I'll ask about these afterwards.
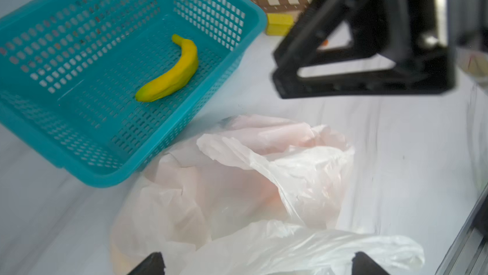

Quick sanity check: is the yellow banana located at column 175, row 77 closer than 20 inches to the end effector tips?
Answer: yes
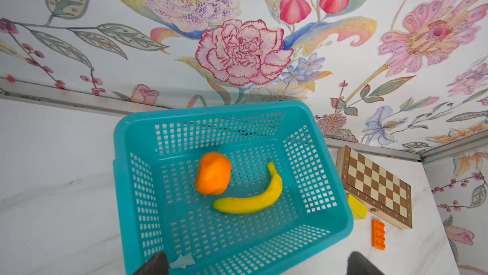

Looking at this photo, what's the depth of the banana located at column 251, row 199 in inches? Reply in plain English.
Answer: Looking through the camera, the banana located at column 251, row 199 is about 14.9 inches away.
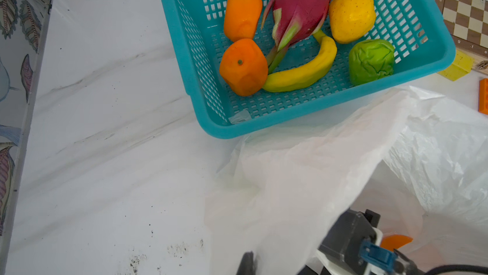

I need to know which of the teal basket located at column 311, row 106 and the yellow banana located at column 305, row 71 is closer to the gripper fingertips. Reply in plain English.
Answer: If you compare the teal basket located at column 311, row 106 and the yellow banana located at column 305, row 71, the one nearest the gripper jaws is the teal basket.
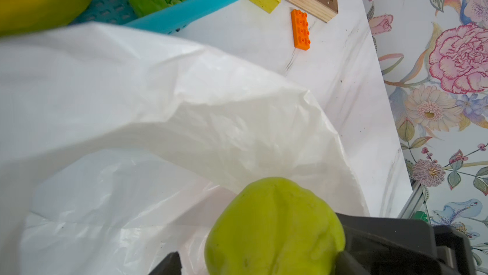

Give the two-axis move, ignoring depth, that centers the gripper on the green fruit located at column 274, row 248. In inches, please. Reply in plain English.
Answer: The in-plane displacement between the gripper axis and the green fruit located at column 274, row 248 amounts to 0.3 inches to the right and 0.7 inches up.
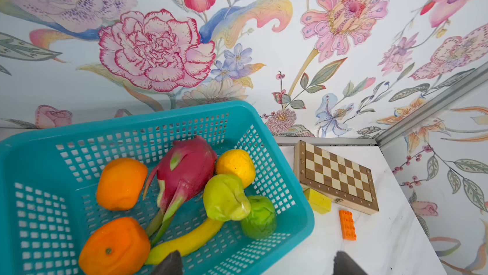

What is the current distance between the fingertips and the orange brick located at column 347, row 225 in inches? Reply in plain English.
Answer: The Euclidean distance from the gripper fingertips to the orange brick located at column 347, row 225 is 17.4 inches.
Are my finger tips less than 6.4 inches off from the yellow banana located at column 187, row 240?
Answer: no
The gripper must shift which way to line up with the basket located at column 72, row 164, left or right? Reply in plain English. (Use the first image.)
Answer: Relative to the gripper, the basket located at column 72, row 164 is on the left.
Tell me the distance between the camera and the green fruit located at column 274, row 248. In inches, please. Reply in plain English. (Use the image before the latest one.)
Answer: The estimated depth of the green fruit located at column 274, row 248 from the camera is 3.2 inches.
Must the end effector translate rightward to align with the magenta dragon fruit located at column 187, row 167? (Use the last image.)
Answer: no
